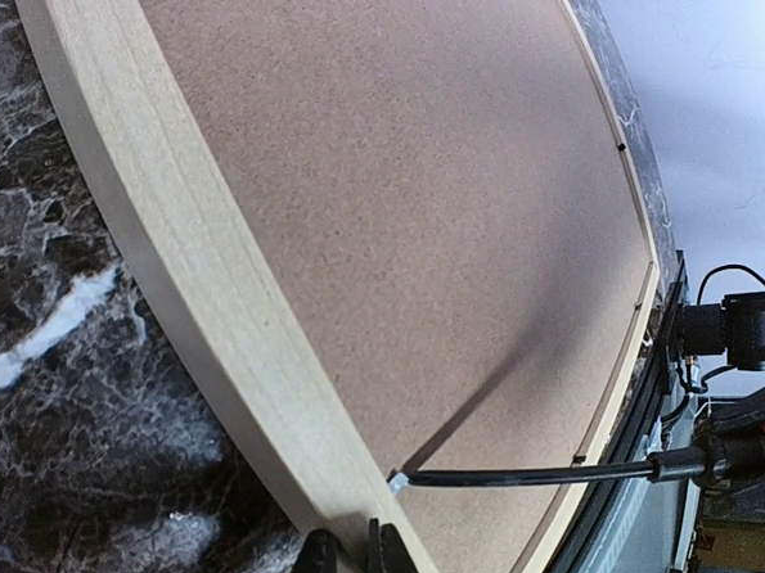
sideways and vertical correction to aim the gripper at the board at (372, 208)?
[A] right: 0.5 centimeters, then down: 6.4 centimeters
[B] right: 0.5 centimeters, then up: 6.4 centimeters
[B] right: 0.5 centimeters, then up: 6.4 centimeters
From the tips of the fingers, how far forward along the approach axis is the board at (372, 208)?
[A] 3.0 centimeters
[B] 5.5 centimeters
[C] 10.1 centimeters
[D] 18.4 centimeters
[B] 5.5 centimeters
